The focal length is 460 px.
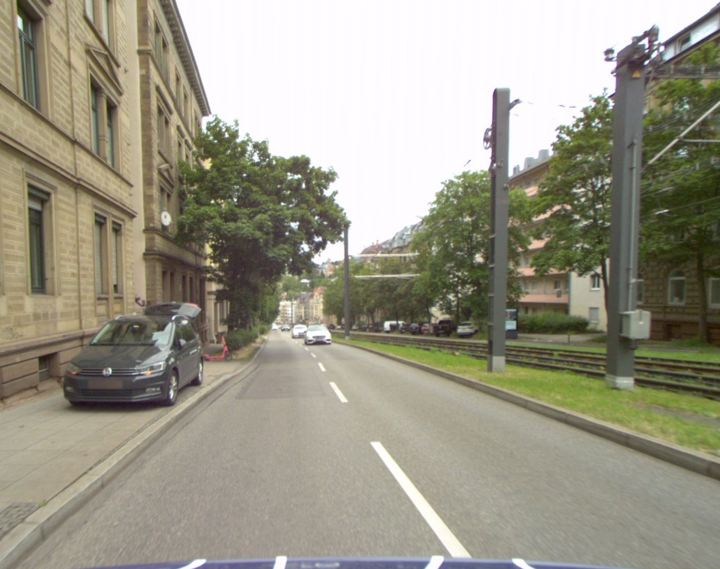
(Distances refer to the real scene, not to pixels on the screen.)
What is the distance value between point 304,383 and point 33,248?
7819mm

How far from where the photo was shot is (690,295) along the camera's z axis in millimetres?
30220

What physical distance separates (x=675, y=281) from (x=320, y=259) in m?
21.9

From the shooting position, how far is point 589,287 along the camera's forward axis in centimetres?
4354

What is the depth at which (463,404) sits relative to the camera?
9482 millimetres

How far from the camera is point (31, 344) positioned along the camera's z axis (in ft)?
25.4

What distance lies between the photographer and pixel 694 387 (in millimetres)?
11427

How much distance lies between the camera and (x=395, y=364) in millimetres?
17688

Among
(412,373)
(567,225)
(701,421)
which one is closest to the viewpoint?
(701,421)

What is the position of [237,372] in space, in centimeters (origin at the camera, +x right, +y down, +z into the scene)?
(-427, 300, 1498)

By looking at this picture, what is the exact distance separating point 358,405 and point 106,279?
795cm

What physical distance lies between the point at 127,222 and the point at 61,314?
17.5 ft

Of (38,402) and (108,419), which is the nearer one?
(108,419)

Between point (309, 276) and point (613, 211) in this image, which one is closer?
point (613, 211)

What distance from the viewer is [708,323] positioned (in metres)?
25.1

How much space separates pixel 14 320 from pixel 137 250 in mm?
10185

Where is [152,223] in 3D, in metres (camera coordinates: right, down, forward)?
(-8.19, -2.37, 17.14)

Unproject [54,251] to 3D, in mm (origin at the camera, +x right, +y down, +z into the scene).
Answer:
(-6504, -730, 8897)

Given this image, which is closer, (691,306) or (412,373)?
(412,373)

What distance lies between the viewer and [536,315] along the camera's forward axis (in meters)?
47.3

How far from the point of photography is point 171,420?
7009 mm

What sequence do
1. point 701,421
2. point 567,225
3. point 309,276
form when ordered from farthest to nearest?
point 567,225
point 309,276
point 701,421

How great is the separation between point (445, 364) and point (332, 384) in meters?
4.69
